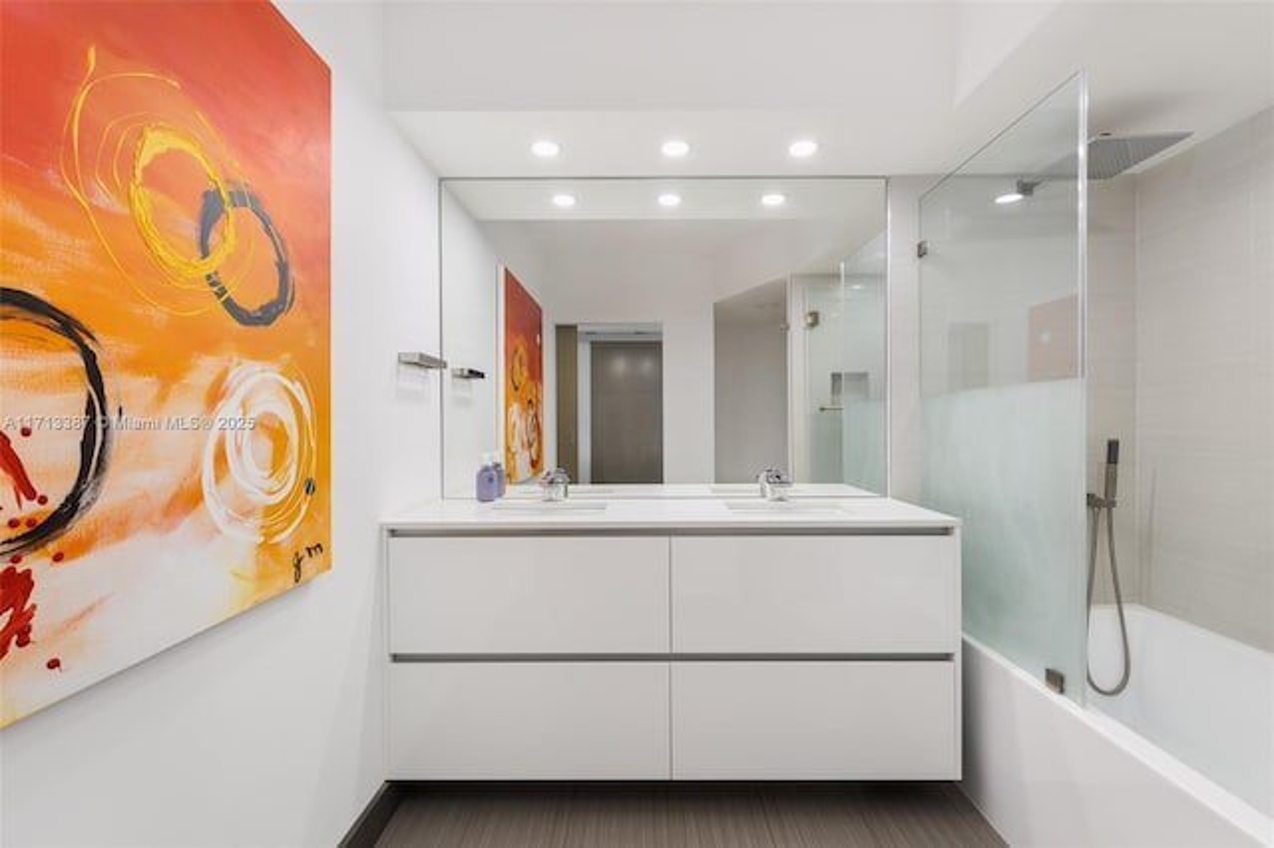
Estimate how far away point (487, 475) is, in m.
2.139
